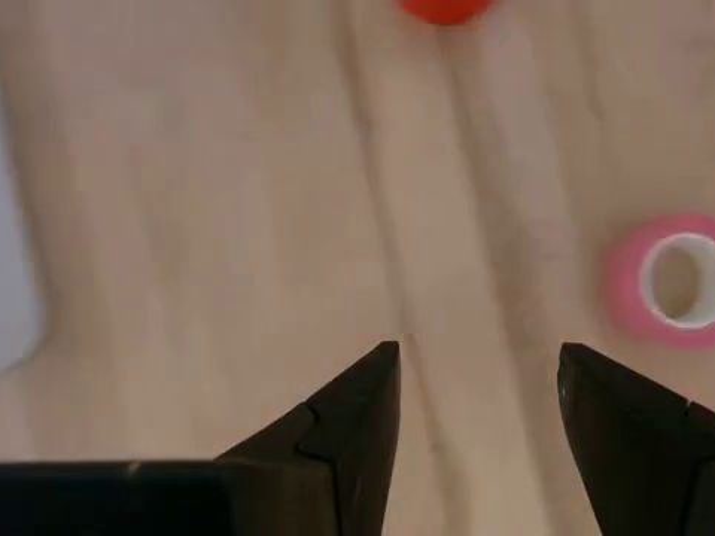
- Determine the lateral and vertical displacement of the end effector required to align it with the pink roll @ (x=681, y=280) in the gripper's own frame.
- 0.105 meters right and 0.023 meters down
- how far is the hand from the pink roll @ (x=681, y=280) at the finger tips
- 0.155 meters
